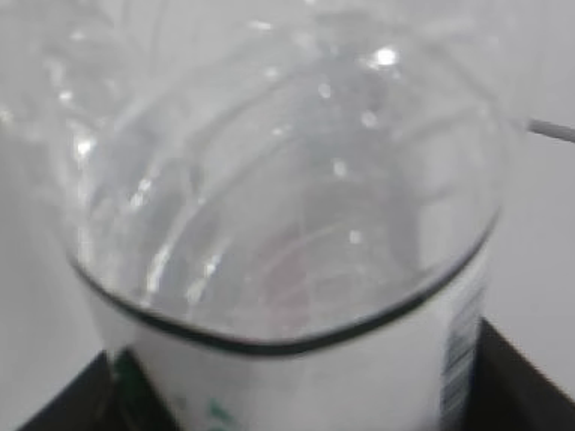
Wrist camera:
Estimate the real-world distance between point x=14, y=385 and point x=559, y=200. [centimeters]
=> roughly 23.3 cm
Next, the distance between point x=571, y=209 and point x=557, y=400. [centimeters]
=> roughly 25.2 cm
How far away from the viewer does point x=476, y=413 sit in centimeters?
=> roughly 9.7 cm
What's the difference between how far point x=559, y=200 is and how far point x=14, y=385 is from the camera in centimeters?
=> roughly 10.2 cm
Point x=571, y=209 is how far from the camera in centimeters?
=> roughly 32.2 cm
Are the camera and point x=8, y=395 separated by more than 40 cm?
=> no
